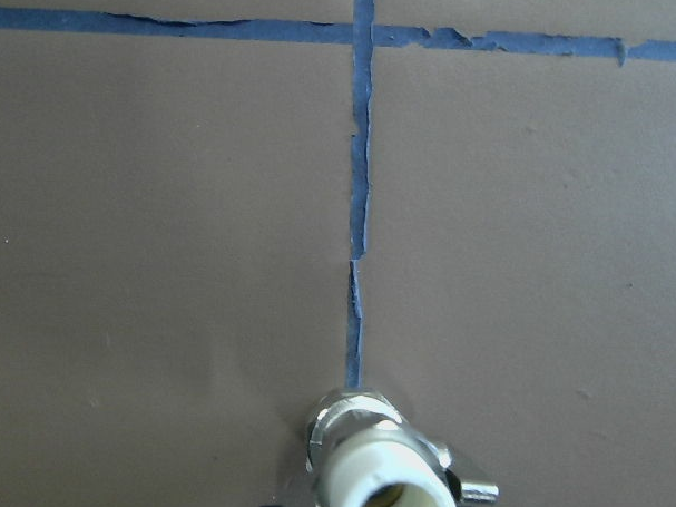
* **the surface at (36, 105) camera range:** 0.230 m
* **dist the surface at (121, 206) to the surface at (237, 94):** 0.073 m
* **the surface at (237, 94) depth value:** 0.237 m
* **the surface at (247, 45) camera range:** 0.239 m
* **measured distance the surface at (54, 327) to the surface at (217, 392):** 0.078 m
